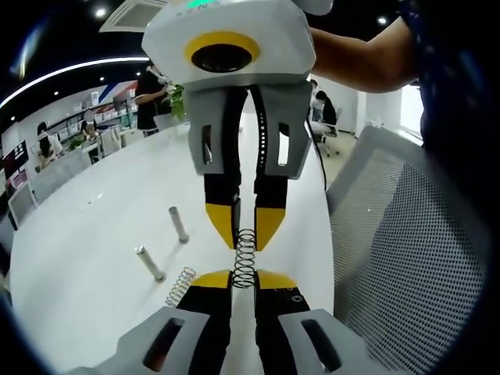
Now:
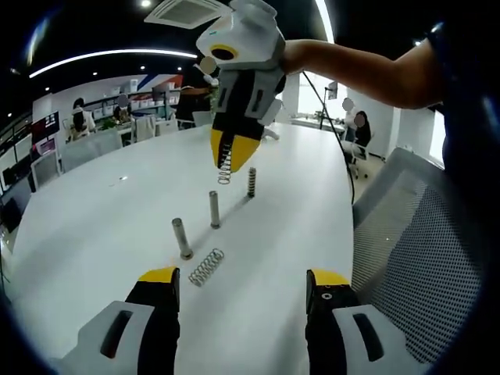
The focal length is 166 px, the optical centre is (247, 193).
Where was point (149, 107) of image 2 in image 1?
[112, 118]
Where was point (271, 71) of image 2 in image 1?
moved
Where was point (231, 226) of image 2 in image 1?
[200, 238]
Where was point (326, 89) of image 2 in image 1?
hidden
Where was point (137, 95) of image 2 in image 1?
[99, 108]
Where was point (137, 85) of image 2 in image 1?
[98, 97]
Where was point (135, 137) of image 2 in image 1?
[102, 152]
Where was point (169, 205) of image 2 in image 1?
[136, 224]
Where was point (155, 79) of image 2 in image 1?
[115, 88]
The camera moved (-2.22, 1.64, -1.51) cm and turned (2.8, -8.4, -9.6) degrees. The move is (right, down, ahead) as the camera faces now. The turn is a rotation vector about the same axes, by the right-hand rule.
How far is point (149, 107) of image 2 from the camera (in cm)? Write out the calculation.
In image 1: (112, 118)
Lens distortion: too large to triangulate
Depth by eye ≈ 353.3 cm
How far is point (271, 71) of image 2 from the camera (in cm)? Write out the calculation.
In image 1: it moved, so can't triangulate
Depth by eye ≈ 13.9 cm
